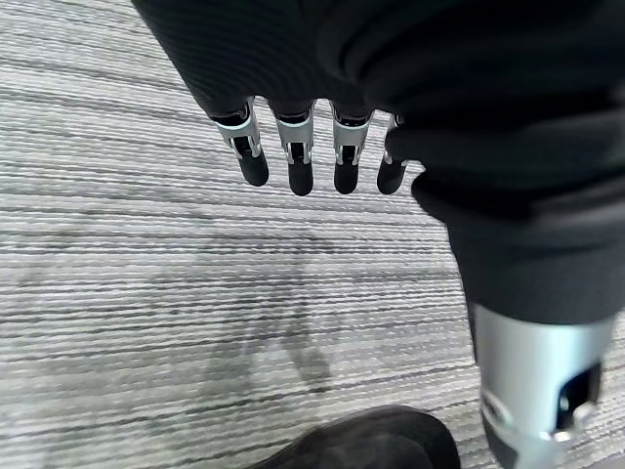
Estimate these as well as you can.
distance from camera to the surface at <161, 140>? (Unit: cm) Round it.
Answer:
28 cm
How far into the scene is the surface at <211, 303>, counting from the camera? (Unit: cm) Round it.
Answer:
24 cm
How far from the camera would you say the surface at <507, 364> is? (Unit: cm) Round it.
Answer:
7 cm
